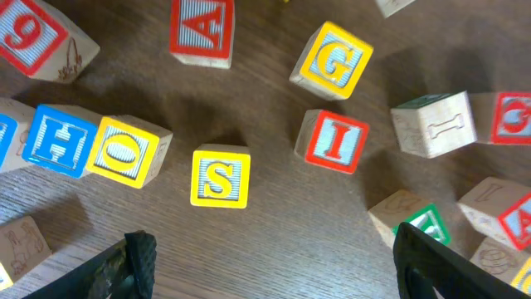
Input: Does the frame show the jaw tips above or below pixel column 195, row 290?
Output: above
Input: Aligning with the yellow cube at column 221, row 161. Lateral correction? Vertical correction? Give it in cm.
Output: 2.3 centimeters left, then 0.3 centimeters up
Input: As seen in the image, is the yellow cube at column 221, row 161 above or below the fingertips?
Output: above
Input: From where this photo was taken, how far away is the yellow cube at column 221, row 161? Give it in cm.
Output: 14.6 centimeters
